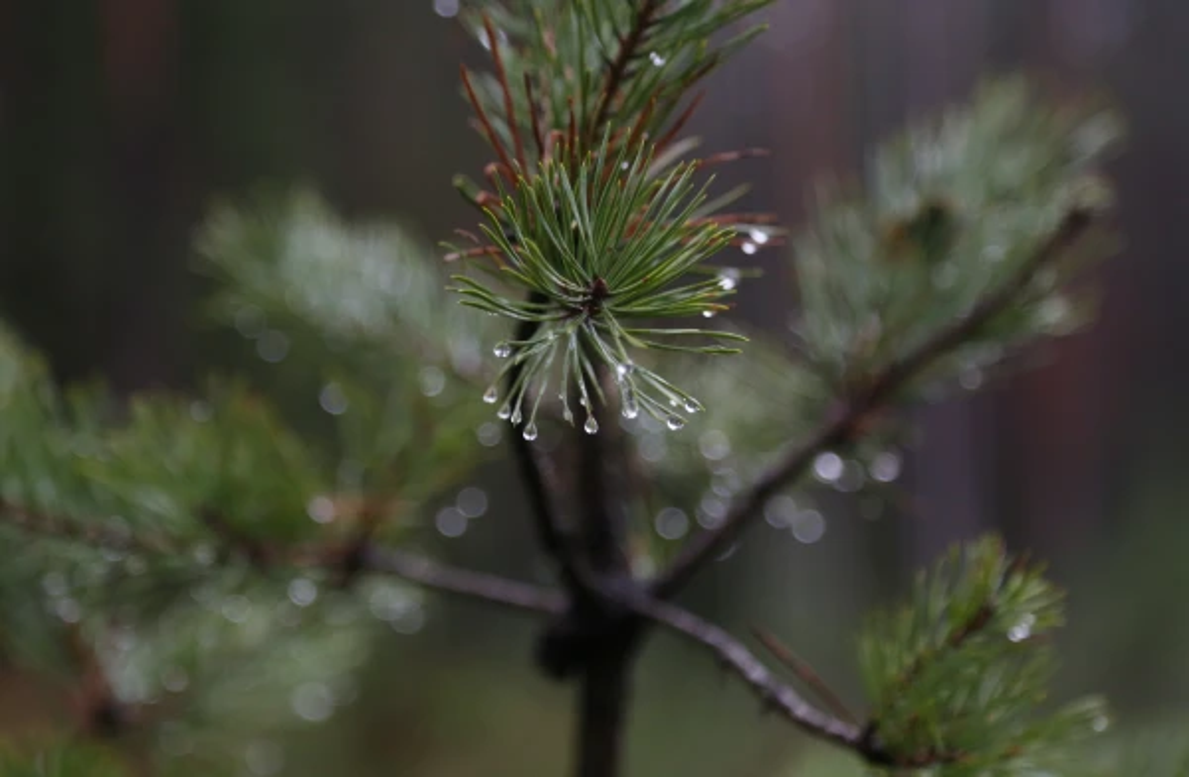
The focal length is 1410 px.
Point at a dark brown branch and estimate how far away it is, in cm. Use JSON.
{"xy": [866, 405], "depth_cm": 38.5}
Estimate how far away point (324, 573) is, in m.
0.371
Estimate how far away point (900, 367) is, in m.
0.380
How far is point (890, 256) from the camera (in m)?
0.406
